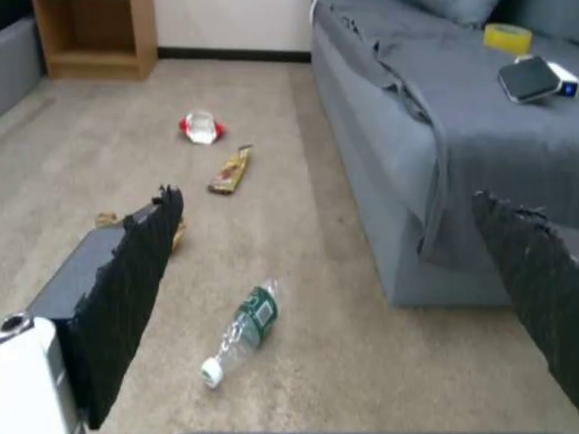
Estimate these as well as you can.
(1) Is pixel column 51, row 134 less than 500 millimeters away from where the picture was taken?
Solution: no
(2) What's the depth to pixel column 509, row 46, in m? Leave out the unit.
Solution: 0.92
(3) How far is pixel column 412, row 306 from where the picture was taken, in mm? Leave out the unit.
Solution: 733
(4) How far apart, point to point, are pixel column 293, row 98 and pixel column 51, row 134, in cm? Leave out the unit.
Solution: 91
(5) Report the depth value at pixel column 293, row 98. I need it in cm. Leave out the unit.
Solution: 156
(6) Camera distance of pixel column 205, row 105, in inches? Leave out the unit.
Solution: 57
